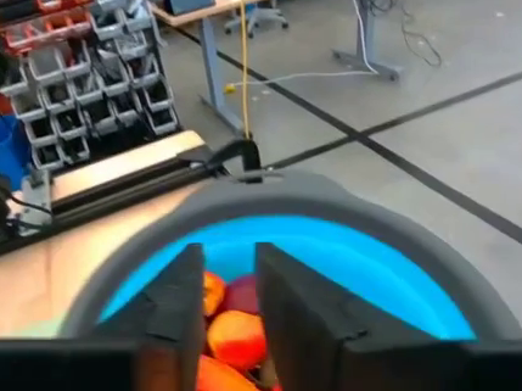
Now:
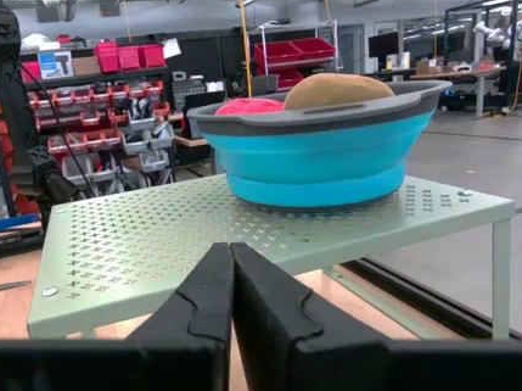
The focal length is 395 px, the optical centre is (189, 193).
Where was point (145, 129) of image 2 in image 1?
[117, 8]
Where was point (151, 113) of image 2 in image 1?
out of view
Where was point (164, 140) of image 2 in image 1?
[142, 20]
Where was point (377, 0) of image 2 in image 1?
out of view
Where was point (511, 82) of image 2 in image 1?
out of view
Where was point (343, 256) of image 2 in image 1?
out of view
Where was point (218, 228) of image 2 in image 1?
out of view
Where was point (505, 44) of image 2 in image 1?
out of view
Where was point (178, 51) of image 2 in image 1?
out of view
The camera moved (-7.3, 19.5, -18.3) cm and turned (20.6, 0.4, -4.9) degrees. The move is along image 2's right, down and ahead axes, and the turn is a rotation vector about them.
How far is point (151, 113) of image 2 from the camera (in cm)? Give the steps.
Same point in image 1: out of view, so can't triangulate
Estimated depth ≈ 261.7 cm
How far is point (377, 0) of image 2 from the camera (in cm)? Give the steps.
Same point in image 1: out of view, so can't triangulate
Estimated depth ≈ 506.4 cm
